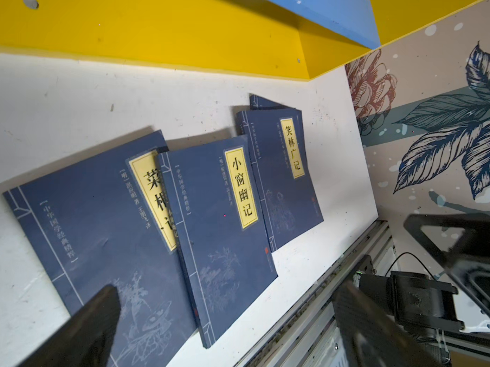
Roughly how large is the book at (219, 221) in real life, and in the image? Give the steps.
True span ~ 18.4 cm
Opposite edges: (202, 145), (240, 314)
Apparent span = sqrt((240 - 202)**2 + (314 - 145)**2) = 173 px
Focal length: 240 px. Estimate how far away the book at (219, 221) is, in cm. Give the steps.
Distance from the camera = focal length * true span / apparent span = 240 * 18.4 / 173 = 25.5 cm
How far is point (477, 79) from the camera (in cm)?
54.2
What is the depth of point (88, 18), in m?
0.217
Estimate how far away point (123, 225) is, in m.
0.209
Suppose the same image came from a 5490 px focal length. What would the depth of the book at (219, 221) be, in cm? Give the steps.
Distance from the camera = focal length * true span / apparent span = 5490 * 18.4 / 173 = 583.9 cm
